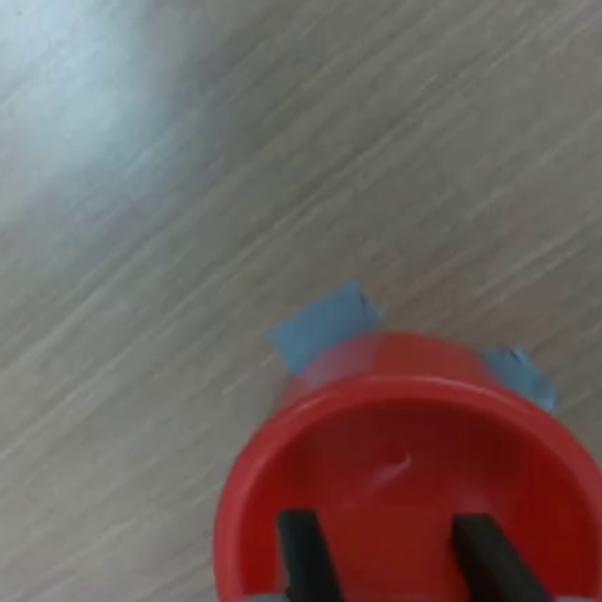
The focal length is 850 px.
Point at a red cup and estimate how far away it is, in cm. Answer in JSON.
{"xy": [396, 435], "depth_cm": 26.9}
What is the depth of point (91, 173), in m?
0.27
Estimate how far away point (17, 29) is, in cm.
26.9
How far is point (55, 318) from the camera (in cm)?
28.4
